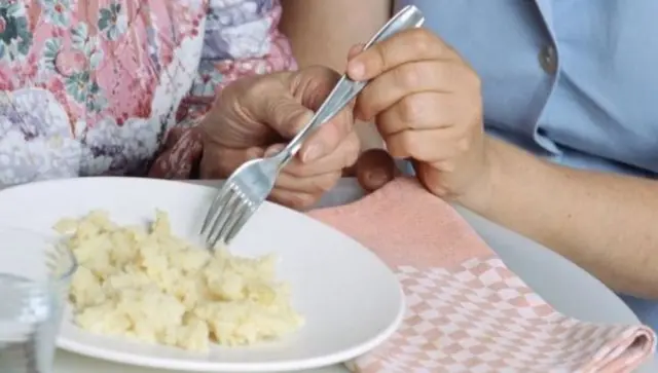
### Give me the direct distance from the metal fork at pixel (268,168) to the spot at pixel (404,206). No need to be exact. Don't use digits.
ten centimetres

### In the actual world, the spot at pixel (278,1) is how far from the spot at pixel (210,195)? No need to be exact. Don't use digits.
forty centimetres

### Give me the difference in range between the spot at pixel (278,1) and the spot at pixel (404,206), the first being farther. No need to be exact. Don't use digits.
thirty-one centimetres

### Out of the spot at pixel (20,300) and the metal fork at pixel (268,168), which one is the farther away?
the metal fork at pixel (268,168)

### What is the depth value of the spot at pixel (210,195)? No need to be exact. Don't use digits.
ninety-six centimetres

